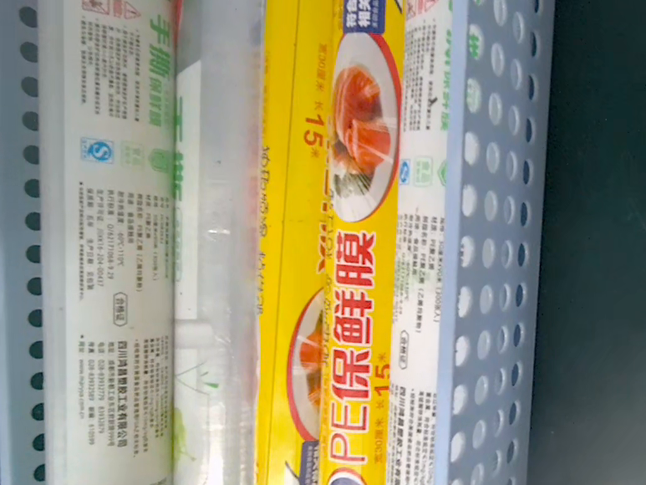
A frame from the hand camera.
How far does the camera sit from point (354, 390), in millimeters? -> roughly 240 millimeters
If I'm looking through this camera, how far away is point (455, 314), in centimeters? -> roughly 16.1 centimeters
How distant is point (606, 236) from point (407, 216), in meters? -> roughly 0.079 meters
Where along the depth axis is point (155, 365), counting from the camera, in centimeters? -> roughly 29.4 centimeters
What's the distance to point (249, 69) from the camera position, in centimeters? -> roughly 28.8 centimeters
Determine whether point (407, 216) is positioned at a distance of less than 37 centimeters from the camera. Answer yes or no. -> yes
